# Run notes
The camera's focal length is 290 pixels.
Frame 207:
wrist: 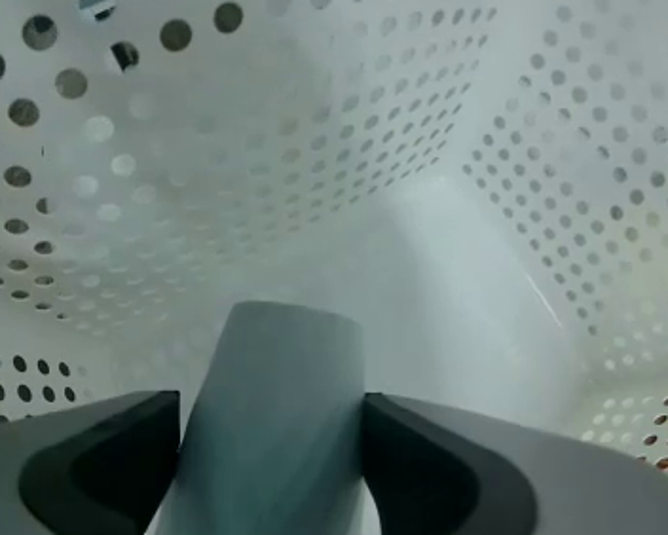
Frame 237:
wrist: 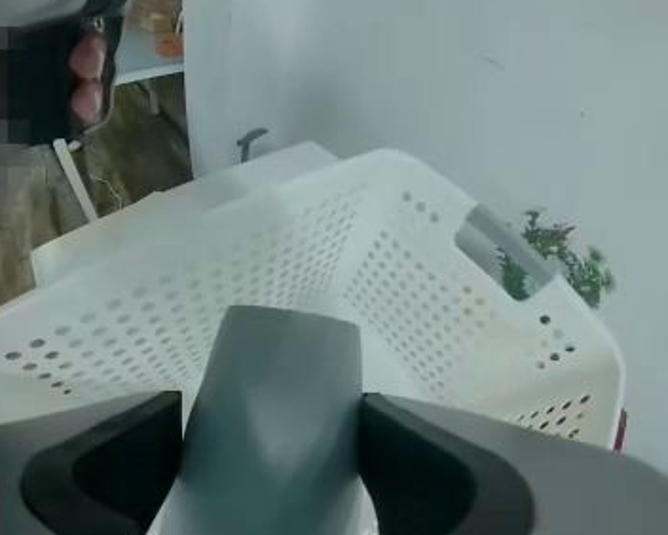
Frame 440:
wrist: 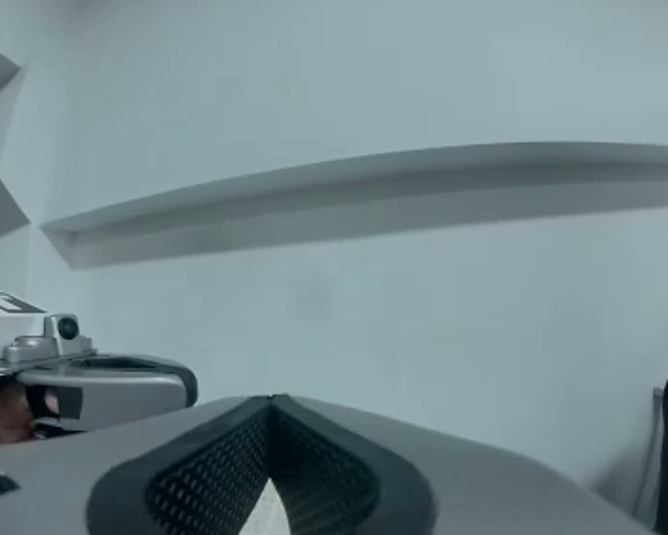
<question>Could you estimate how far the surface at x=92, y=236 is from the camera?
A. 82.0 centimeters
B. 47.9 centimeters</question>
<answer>A. 82.0 centimeters</answer>
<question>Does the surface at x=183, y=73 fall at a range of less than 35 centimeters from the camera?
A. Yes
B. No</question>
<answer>B. No</answer>
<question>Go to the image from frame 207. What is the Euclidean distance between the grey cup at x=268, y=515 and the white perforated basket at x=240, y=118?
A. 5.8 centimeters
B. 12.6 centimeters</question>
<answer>B. 12.6 centimeters</answer>
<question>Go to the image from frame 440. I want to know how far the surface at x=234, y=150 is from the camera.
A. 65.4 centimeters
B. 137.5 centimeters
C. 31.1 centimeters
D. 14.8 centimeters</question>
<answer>A. 65.4 centimeters</answer>
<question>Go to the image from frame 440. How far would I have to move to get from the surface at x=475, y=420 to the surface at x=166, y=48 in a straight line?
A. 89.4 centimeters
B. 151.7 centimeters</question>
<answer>B. 151.7 centimeters</answer>
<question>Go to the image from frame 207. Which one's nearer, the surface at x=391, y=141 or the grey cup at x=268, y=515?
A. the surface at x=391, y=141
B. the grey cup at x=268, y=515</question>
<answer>B. the grey cup at x=268, y=515</answer>
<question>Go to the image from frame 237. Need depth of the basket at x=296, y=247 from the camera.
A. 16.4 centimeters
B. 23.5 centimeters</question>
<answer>B. 23.5 centimeters</answer>
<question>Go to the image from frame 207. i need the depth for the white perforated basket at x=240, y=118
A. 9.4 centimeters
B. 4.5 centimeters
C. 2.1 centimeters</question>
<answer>A. 9.4 centimeters</answer>
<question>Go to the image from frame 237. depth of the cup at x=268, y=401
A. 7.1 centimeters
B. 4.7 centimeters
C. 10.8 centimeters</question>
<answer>A. 7.1 centimeters</answer>
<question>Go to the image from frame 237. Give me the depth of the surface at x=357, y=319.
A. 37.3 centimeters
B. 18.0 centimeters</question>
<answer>A. 37.3 centimeters</answer>
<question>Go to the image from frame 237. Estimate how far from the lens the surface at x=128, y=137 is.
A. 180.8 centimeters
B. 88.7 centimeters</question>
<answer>A. 180.8 centimeters</answer>
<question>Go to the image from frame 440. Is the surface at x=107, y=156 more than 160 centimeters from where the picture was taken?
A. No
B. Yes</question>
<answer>A. No</answer>
